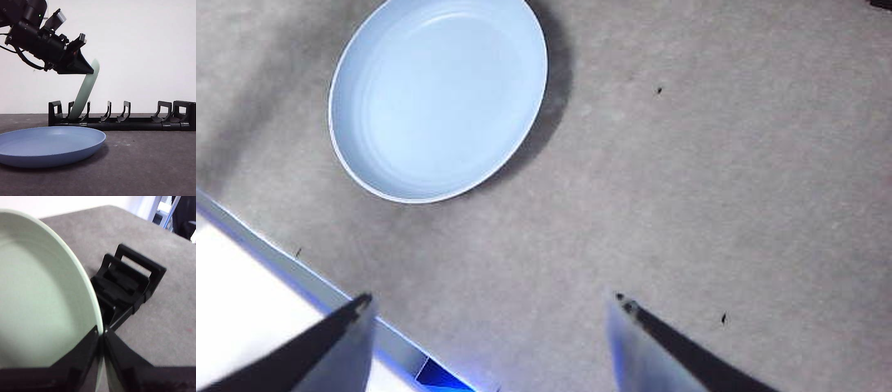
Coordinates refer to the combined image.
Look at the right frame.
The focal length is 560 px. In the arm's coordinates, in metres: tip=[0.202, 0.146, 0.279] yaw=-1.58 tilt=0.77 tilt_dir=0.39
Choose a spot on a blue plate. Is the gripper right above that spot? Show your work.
Blue plate: at (439, 85)
Spot straight below the gripper: (639, 363)
Offset right in the picture ≈ -0.152 m
Offset up in the picture ≈ 0.229 m
Picture right, in the arm's axes = (cos(yaw), sin(yaw)) = (cos(-1.58), sin(-1.58)) = (-0.009, -1.000)
Picture up, in the arm's axes = (-sin(yaw), cos(yaw)) = (1.000, -0.009)
Move = offset right × picture right + offset up × picture up = -0.152 × (-0.009, -1.000) + 0.229 × (1.000, -0.009) = (0.230, 0.150) m
New position = tip + move = (0.202, 0.146) + (0.230, 0.150) = (0.432, 0.296) m
Distance to move = √(0.230² + 0.150²) = 0.275 m
Lined up (within 0.02 m)? 0.275 ≥ 0.02, so no
